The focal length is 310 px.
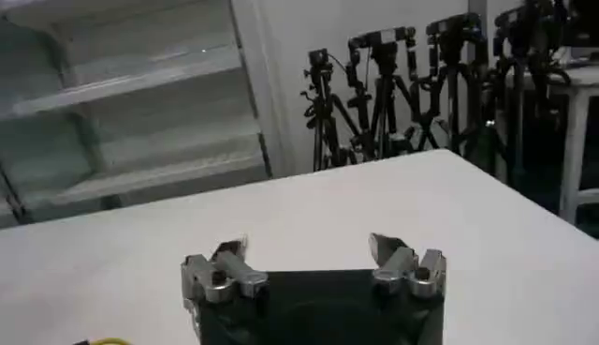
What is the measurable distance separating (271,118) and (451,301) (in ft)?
3.320

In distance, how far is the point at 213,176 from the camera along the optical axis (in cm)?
153.2

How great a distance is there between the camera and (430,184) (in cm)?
54.4

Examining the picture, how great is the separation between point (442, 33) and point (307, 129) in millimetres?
774

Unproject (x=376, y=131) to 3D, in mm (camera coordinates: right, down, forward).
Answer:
(310, -197, 1307)

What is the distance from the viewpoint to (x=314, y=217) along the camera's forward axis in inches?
20.33

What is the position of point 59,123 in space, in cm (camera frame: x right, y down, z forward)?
(-111.4, -25.2, 140.0)

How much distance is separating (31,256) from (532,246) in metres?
0.832

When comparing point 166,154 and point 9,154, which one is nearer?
point 9,154

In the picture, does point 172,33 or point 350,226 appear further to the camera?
point 172,33

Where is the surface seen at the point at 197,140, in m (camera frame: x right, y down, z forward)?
(-0.526, -0.191, 1.547)

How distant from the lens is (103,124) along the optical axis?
4.980 ft

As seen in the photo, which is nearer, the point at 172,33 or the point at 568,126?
the point at 568,126

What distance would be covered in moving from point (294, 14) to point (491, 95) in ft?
3.215

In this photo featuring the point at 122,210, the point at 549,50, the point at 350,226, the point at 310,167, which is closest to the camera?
the point at 350,226

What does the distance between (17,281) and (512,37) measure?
1.645 m

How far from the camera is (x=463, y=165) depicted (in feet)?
1.927

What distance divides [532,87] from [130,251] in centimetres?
141.3

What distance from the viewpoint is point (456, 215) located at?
43.9 centimetres

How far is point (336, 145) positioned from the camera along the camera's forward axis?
1.178m

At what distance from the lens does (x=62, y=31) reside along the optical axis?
1.408 meters

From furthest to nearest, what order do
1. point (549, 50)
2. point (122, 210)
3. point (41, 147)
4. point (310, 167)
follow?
1. point (310, 167)
2. point (41, 147)
3. point (549, 50)
4. point (122, 210)

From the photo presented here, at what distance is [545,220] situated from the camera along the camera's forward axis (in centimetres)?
38.4
